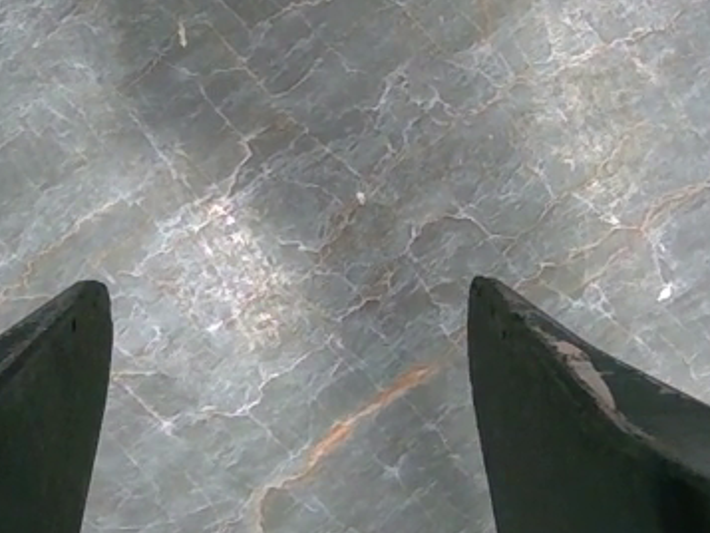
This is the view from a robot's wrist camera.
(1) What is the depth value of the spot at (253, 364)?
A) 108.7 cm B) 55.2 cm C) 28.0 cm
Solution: C)
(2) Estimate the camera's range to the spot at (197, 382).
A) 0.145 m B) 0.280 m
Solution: B)
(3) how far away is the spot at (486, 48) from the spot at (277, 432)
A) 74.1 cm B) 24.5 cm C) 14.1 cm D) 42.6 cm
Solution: C)
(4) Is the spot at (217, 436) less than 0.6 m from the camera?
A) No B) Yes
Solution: B)
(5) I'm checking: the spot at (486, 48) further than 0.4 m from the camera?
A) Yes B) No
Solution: B)
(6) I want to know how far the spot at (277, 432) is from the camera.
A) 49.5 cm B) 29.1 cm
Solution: B)
